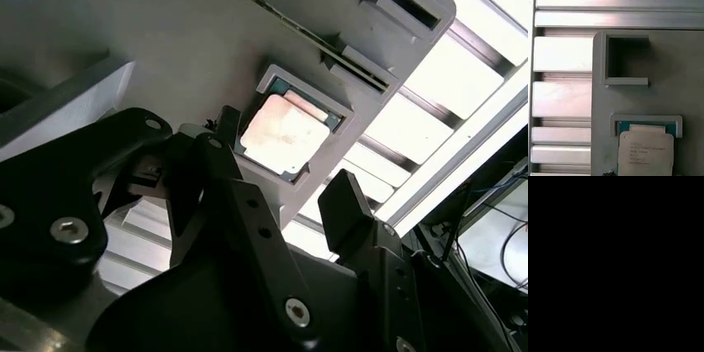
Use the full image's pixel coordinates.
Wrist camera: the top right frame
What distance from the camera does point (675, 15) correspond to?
0.718ft

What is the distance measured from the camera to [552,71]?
9.17 inches

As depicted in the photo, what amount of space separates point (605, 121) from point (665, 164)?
60mm

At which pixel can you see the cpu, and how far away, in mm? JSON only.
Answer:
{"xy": [644, 154], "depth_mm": 200}

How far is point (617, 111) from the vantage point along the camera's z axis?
0.22 metres

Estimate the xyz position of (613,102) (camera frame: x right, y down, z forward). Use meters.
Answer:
(-0.002, 0.012, 0.218)

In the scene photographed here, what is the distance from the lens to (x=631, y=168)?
0.659ft

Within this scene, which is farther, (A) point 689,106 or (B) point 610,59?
(A) point 689,106

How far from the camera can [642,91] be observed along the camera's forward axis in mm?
216

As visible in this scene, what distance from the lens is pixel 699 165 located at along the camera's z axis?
210 mm

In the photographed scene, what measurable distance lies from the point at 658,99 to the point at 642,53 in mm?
40

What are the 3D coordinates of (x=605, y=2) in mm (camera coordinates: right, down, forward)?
(-9, -75, 227)

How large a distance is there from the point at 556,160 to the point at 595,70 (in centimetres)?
8.6

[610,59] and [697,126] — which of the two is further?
[697,126]

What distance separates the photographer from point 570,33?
23.2 centimetres

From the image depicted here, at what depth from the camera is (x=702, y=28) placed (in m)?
0.22

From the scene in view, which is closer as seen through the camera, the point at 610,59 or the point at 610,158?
the point at 610,59

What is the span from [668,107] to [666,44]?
0.174 feet
